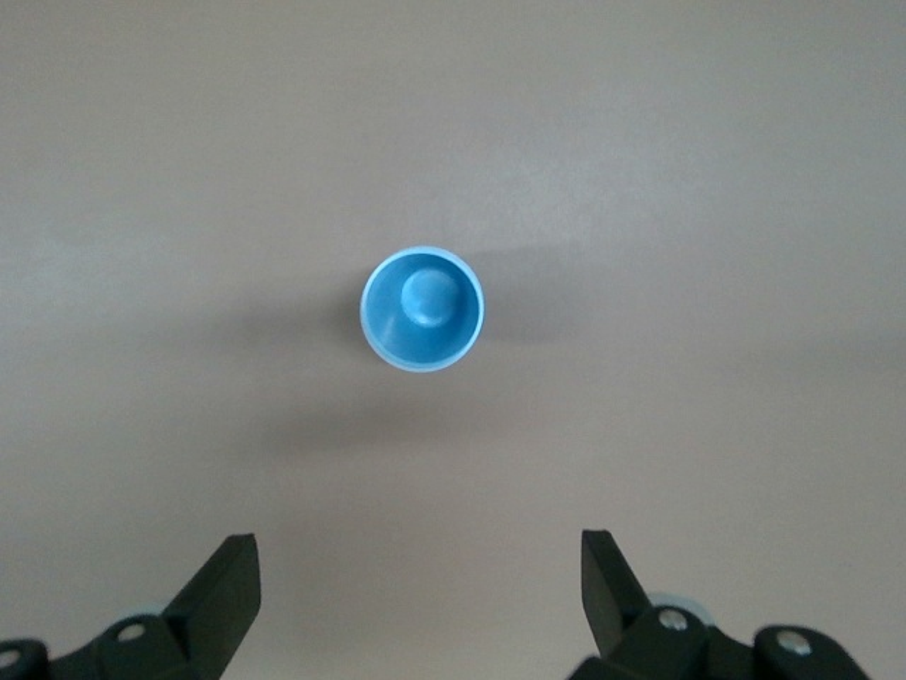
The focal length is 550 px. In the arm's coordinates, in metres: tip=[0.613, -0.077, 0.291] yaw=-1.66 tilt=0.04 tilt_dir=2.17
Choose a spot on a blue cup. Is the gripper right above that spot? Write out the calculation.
Blue cup: pixel (421, 309)
Where the gripper would land: (451, 362)
Error right in the picture ≈ -0.024 m
Error up in the picture ≈ 0.045 m
Picture right, in the arm's axes = (cos(yaw), sin(yaw)) = (cos(-1.66), sin(-1.66)) = (-0.089, -0.996)
Picture up, in the arm's axes = (-sin(yaw), cos(yaw)) = (0.996, -0.089)
Move = error right × picture right + error up × picture up = -0.024 × (-0.089, -0.996) + 0.045 × (0.996, -0.089) = (0.047, 0.020) m
New position = tip + move = (0.613, -0.077) + (0.047, 0.020) = (0.660, -0.057) m
Distance to move = √(0.047² + 0.020²) = 0.051 m
Lined up (within 0.02 m)? 0.051 ≥ 0.02, so no
